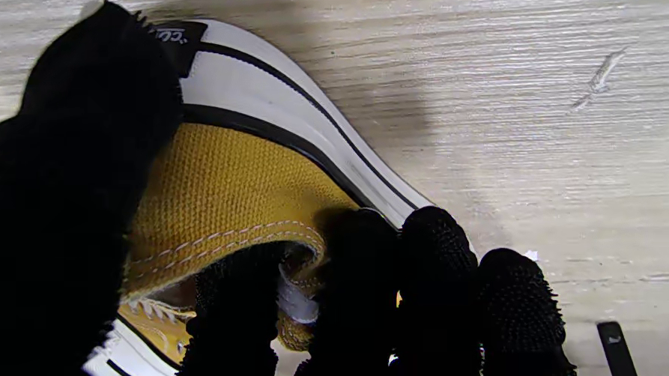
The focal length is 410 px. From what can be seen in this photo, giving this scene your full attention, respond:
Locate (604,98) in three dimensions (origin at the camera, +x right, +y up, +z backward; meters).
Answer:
(0.078, 0.026, -0.122)

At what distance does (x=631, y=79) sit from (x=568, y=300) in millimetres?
203

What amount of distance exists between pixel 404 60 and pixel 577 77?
49 mm

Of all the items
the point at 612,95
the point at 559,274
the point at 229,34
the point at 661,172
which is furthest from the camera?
the point at 559,274

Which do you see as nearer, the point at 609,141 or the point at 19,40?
the point at 19,40

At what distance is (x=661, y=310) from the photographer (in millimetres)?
289

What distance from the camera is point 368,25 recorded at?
100 mm

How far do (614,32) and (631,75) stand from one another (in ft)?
0.062

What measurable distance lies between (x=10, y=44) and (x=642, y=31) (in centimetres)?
16.1

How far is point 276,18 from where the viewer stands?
0.324 feet

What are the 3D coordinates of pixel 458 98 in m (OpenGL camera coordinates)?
(0.036, 0.026, -0.122)

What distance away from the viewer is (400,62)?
0.110 metres

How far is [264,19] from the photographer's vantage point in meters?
0.099

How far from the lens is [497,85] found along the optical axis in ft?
0.385

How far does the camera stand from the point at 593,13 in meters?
0.098

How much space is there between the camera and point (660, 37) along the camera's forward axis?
10.3 centimetres

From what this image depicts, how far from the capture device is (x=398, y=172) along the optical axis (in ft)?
0.506

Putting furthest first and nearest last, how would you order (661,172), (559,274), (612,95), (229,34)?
(559,274), (661,172), (612,95), (229,34)

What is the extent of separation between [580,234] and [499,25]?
0.449ft

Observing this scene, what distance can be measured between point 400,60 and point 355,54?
0.012 metres

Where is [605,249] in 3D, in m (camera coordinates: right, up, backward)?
(0.135, -0.030, -0.210)

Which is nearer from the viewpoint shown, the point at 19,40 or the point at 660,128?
the point at 19,40

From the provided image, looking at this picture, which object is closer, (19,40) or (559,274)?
(19,40)
